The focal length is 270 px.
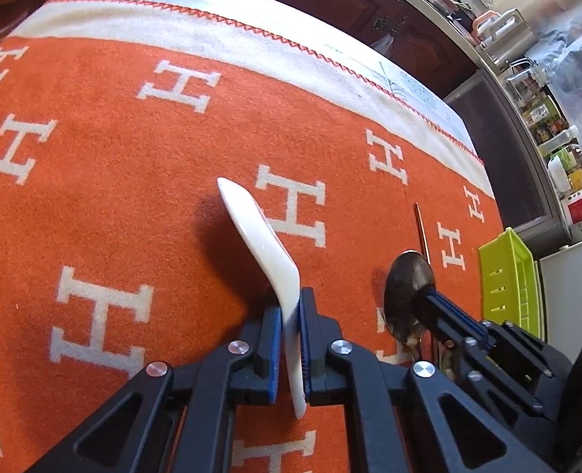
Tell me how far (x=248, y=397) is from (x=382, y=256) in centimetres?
13.6

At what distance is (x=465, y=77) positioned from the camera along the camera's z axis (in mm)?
725

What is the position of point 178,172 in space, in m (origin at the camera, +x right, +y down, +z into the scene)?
(-0.059, -0.033, 0.129)

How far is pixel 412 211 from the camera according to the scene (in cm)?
21.1

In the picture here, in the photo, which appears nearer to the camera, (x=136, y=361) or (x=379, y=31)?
(x=136, y=361)

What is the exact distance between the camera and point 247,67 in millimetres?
177

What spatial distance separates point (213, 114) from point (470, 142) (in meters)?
0.466

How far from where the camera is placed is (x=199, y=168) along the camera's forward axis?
13.5 cm

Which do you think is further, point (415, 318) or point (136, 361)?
point (415, 318)

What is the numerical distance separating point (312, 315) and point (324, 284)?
50mm

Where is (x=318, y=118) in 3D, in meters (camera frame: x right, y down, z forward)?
(0.021, -0.091, 0.192)

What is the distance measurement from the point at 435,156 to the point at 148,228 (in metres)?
0.301

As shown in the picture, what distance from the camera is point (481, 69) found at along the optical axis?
631 millimetres

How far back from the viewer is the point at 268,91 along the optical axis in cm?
17.8

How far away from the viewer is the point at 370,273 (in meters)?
0.167

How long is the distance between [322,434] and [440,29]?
1.018 m

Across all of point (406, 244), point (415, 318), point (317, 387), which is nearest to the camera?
point (317, 387)

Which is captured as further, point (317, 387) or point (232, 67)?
point (232, 67)

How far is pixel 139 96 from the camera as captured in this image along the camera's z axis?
0.128m

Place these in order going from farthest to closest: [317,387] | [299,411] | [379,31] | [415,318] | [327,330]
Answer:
[379,31]
[415,318]
[299,411]
[327,330]
[317,387]

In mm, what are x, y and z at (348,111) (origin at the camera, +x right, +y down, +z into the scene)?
(51, -110, 215)

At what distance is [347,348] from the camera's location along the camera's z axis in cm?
7.9

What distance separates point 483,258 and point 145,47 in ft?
1.269
